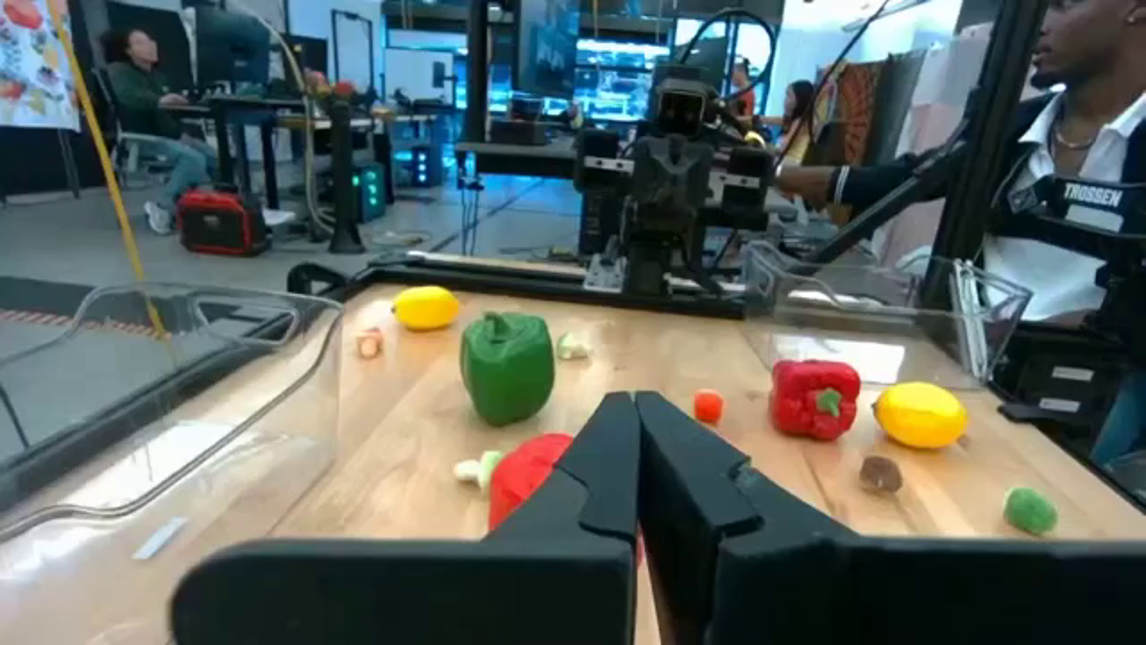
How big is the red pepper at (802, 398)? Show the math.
True span: about 6.5 cm
Opposite edges: (770, 397), (854, 402)
Apparent span = sqrt((854 - 770)^2 + (402 - 397)^2) = 84 px
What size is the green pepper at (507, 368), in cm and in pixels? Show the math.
True span: about 8.6 cm
Opposite edges: (507, 314), (507, 423)
Apparent span = 423 - 314 = 109 px
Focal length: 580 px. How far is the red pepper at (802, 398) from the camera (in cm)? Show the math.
Distance from the camera = focal length * true span / apparent span = 580 * 6.5 / 84 = 44.9 cm
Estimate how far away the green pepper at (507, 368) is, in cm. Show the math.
Distance from the camera = focal length * true span / apparent span = 580 * 8.6 / 109 = 45.8 cm
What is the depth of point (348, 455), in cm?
41.0
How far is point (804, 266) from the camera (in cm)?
73.9
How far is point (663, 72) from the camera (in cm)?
60.8
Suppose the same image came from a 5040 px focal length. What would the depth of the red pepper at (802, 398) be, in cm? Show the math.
Distance from the camera = focal length * true span / apparent span = 5040 * 6.5 / 84 = 390.0 cm
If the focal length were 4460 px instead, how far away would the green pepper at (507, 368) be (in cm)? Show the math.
Distance from the camera = focal length * true span / apparent span = 4460 * 8.6 / 109 = 351.9 cm
